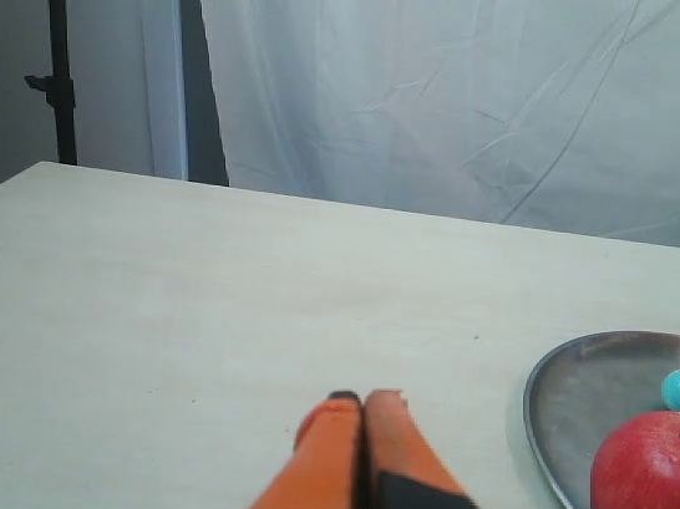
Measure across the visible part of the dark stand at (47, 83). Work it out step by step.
Real span ~ 5.5 cm
Edge pixels: (28, 85), (73, 81)
Span in pixels = sqrt((73 - 28)**2 + (85 - 81)**2) = 45 px
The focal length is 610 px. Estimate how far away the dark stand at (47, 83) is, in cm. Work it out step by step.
Depth = focal length * real span / span in pixels = 610 * 5.5 / 45 = 74.6 cm
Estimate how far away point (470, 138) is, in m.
0.78
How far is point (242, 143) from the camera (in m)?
0.84
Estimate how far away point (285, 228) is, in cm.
61.8
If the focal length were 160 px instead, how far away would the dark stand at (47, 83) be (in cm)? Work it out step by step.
Depth = focal length * real span / span in pixels = 160 * 5.5 / 45 = 19.6 cm
